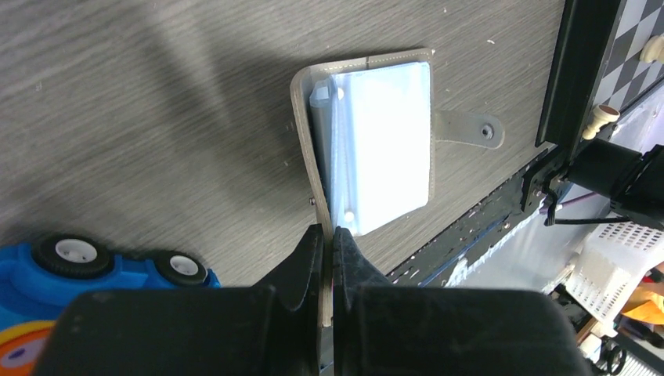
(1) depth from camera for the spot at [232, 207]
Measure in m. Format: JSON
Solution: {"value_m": 0.191}
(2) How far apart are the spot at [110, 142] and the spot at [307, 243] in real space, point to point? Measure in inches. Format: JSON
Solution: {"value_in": 3.8}
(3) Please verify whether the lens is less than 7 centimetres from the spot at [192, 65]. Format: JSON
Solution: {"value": false}
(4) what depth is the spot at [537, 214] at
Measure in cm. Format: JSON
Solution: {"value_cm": 49.1}
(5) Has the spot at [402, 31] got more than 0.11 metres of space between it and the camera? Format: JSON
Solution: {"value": true}
